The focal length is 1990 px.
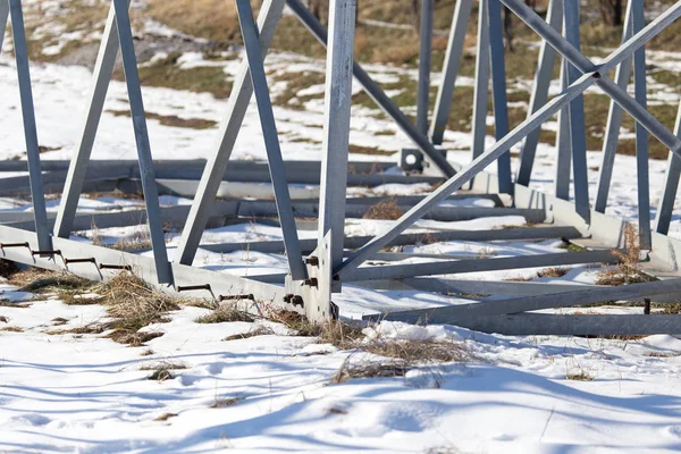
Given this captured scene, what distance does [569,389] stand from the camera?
8.32m

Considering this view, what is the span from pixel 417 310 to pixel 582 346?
1017 millimetres

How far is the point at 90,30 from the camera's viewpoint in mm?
73437

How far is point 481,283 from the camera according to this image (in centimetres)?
1415

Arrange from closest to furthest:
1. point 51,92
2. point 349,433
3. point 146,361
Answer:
point 349,433
point 146,361
point 51,92

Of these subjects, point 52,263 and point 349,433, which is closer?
point 349,433

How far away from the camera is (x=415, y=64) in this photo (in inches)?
2200

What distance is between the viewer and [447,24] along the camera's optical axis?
235ft

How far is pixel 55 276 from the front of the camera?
15.5 meters

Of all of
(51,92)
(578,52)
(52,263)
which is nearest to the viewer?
(578,52)

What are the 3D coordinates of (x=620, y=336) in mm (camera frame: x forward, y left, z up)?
(11891, -1670, -654)

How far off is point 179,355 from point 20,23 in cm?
592

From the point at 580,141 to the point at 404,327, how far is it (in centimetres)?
787

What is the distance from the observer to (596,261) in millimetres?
16328

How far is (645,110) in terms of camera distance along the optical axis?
1340cm

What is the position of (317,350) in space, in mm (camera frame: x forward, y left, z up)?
(10148, 119, -627)

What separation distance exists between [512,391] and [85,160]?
25.9 ft

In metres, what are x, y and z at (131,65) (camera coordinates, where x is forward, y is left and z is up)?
(13.44, 1.41, 1.09)

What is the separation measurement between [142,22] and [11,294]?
60232 millimetres

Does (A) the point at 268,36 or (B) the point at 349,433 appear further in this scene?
(A) the point at 268,36

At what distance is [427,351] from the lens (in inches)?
359

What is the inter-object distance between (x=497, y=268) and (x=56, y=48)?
2235 inches
